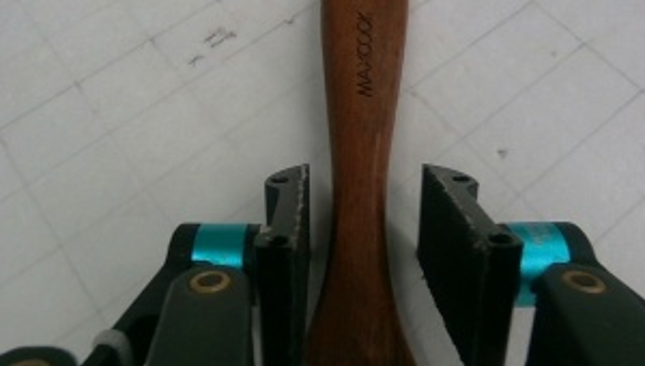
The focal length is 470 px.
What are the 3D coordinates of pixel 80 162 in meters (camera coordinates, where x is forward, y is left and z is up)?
(0.120, 0.063, 0.005)

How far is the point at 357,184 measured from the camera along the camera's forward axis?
93 mm

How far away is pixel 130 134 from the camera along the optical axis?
0.404 ft

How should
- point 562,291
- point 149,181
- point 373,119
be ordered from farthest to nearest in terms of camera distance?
point 149,181
point 373,119
point 562,291

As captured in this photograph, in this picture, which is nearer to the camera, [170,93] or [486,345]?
[486,345]

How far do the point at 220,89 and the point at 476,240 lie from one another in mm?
84

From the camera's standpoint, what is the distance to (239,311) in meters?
0.060

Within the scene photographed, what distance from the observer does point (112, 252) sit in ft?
0.365

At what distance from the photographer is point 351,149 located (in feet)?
0.313

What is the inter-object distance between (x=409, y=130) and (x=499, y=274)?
0.201ft

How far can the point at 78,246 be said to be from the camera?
0.112 m

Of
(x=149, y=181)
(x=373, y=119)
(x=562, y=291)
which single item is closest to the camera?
(x=562, y=291)

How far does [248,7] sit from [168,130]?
4.5 centimetres

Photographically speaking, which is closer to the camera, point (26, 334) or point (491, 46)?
point (26, 334)

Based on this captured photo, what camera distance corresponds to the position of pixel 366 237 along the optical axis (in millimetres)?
89

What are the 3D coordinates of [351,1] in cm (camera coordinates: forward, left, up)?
(10.6, -0.7, 4.1)

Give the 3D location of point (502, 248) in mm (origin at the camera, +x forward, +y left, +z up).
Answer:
(67, -26, -9)

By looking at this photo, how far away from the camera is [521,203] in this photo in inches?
4.52

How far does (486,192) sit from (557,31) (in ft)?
0.184

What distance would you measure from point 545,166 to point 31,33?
149 mm

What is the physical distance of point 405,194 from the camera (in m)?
0.116

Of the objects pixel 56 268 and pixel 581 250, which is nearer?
pixel 581 250
